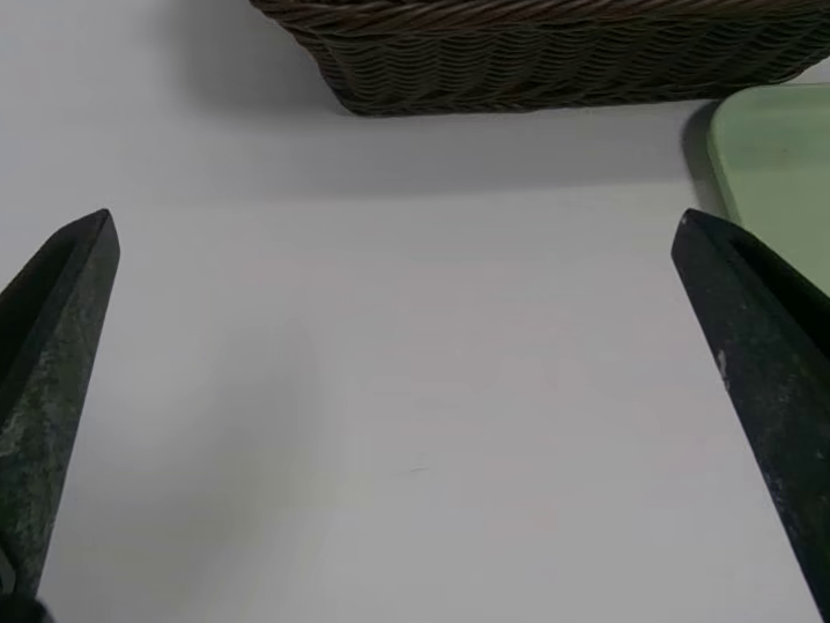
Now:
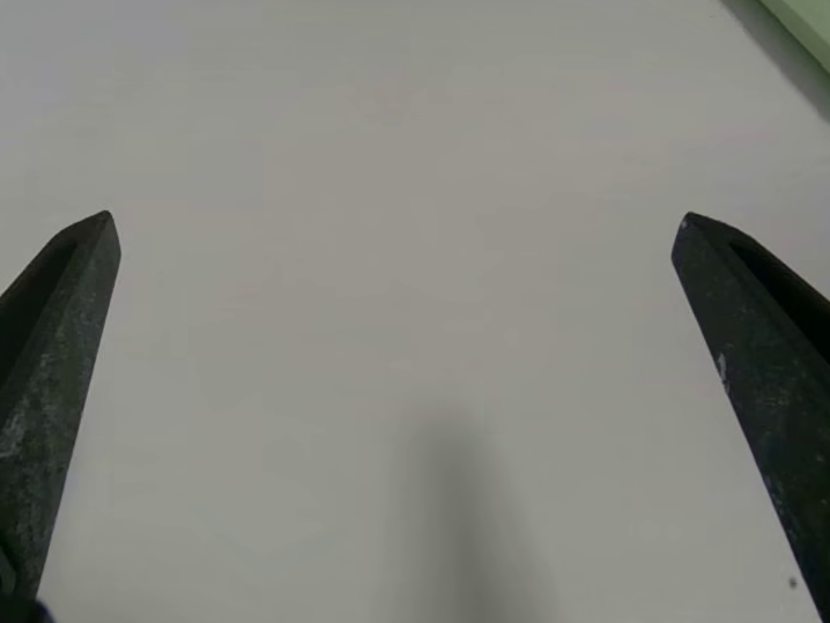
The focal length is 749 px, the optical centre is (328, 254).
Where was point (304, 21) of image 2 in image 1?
[293, 317]
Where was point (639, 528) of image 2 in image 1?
out of view
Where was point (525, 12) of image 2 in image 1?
[539, 350]
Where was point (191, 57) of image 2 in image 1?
[164, 359]
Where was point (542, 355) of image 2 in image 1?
out of view
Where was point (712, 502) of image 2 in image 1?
out of view
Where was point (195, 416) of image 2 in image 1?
out of view
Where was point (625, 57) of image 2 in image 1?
[638, 460]
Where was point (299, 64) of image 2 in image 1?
[285, 401]
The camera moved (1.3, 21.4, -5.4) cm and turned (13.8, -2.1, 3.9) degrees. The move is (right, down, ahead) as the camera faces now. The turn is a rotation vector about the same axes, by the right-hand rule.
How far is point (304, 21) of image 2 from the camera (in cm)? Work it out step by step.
Same point in image 1: (293, 317)
Lens distortion: small
With the camera's turn undone = (293, 317) rotated by (-13.8, 2.1, -3.9) degrees = (330, 507)
Parallax in y = 507 - 21 = 486 px
Pixels from centre = 507 - 254 = 253 px
Depth = (focal length · move down - pixels from centre · move ahead) / parallax = (749 · 21.4 - 253 · (-5.4)) / 486 = (16028.6 - (-1366.2)) / 486 = 17394.8 / 486 = 35.8 cm
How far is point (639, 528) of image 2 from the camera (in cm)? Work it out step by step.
Same point in image 1: out of view, so can't triangulate
Depth ≈ 17.7 cm
